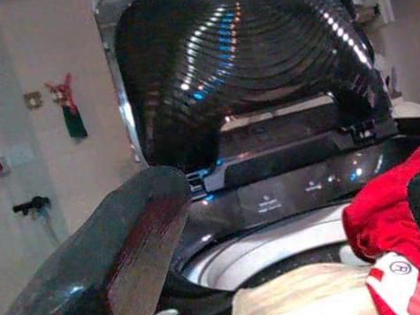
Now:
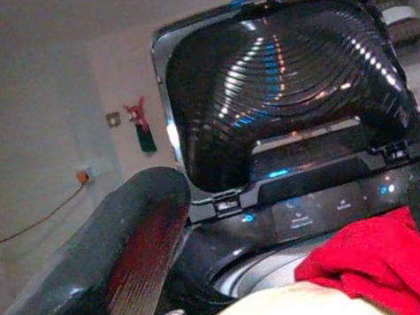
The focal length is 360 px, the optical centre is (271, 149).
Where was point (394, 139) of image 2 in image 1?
[363, 118]
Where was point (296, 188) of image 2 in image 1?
[264, 170]
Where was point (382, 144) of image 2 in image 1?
[351, 123]
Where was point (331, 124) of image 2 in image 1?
[304, 100]
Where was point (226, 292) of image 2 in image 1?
[197, 283]
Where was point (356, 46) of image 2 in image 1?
[329, 20]
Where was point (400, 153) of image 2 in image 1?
[367, 133]
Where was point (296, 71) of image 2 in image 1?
[266, 42]
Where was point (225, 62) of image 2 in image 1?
[187, 29]
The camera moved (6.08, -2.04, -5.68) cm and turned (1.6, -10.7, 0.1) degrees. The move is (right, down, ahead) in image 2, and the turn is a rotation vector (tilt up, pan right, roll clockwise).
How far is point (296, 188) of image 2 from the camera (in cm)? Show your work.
Same point in image 1: (264, 170)
Lens distortion: small
Corrected for the turn = (264, 170) rotated by (-1.6, 10.7, -0.1) degrees = (332, 180)
Disparity in x = 332 - 296 = 36 px
Pixels from centre = 332 - 271 = 61 px
Depth = (focal length * move right - pixels from centre * move ahead) / disparity = (360 * 6.08 - 61 * (-5.68)) / 36 = (2188.8 - (-346.48)) / 36 = 2535.28 / 36 = 70.4 cm
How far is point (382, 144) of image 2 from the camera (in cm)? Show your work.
Same point in image 1: (351, 123)
Lens distortion: small
Corrected for the turn = (351, 123) rotated by (-1.6, 10.7, -0.1) degrees = (425, 132)
Disparity in x = 425 - 382 = 43 px
Pixels from centre = 425 - 271 = 154 px
Depth = (focal length * move right - pixels from centre * move ahead) / disparity = (360 * 6.08 - 154 * (-5.68)) / 43 = (2188.8 - (-874.72)) / 43 = 3063.52 / 43 = 71.2 cm
